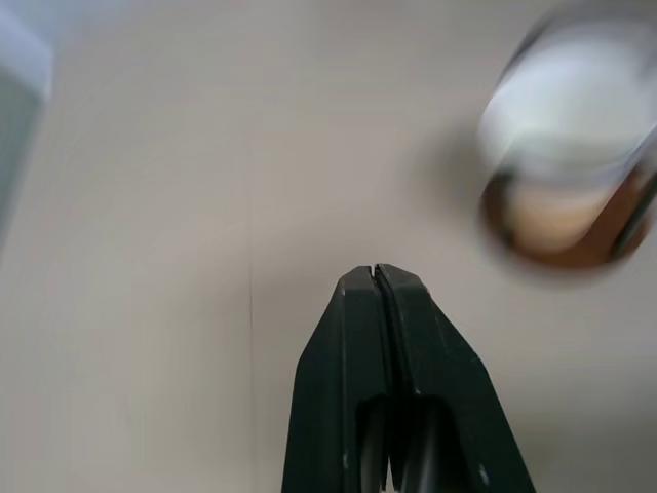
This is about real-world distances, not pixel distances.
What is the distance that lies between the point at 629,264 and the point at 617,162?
10.1 cm

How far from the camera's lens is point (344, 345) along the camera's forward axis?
0.210ft

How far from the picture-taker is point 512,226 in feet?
0.924

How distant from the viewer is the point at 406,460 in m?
0.064

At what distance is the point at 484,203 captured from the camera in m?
0.300

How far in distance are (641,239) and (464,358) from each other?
0.863 ft

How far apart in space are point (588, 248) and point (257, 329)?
250 mm

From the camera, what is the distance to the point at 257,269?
0.359 m

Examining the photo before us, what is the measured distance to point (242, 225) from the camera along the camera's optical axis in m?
0.383

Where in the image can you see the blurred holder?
(564, 232)

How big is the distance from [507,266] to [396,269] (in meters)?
0.225

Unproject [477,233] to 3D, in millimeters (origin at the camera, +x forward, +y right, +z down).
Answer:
(296, 109, -11)

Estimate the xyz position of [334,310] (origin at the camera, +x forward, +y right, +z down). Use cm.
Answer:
(7.3, 0.1, 1.1)

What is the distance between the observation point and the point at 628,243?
256 millimetres

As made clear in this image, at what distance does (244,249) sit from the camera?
373mm
